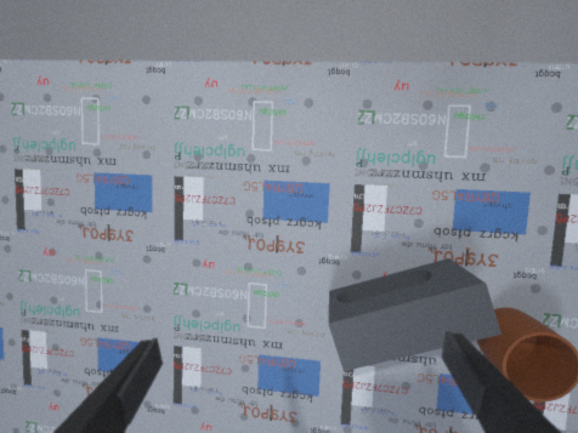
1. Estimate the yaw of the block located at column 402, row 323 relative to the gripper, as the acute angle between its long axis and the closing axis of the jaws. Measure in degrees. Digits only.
17
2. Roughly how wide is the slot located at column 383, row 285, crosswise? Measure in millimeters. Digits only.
28
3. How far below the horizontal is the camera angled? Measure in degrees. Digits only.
78
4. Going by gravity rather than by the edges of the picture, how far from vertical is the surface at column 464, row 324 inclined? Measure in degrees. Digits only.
90
